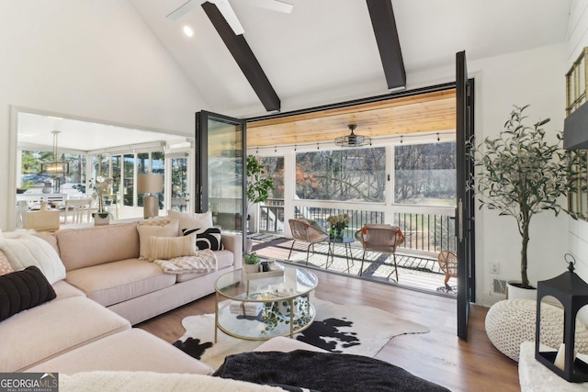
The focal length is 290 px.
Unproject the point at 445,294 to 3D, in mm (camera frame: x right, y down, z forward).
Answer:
(1751, 1139, 3354)

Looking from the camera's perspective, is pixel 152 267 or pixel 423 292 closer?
pixel 152 267

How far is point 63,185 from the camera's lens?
13.7ft

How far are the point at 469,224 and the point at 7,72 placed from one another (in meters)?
4.92

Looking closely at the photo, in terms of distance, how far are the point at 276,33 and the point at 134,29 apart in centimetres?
213

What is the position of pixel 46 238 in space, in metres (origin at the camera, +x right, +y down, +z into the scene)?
(-2.21, 0.38, 2.59)

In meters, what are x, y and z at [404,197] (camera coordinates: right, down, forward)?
(2.22, 0.04, 5.81)

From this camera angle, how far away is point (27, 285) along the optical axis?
1843mm

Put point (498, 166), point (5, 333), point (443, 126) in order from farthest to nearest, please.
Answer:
point (443, 126)
point (498, 166)
point (5, 333)

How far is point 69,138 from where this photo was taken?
4.11 meters

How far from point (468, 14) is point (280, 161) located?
210 inches

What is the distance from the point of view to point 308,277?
2723 millimetres

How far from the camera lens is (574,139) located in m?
1.42

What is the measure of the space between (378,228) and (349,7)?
277 cm

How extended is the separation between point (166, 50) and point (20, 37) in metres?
1.76

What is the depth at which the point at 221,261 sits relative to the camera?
336 cm

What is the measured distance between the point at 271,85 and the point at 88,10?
2.41 meters

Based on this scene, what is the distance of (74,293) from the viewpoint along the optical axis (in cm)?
217

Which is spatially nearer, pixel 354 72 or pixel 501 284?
pixel 501 284

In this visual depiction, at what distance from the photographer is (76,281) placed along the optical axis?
241 centimetres

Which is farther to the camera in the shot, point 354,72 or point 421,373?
point 354,72

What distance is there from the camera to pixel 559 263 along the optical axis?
2.65m

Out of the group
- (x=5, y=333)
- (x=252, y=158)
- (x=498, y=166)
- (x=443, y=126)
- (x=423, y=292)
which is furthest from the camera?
(x=252, y=158)
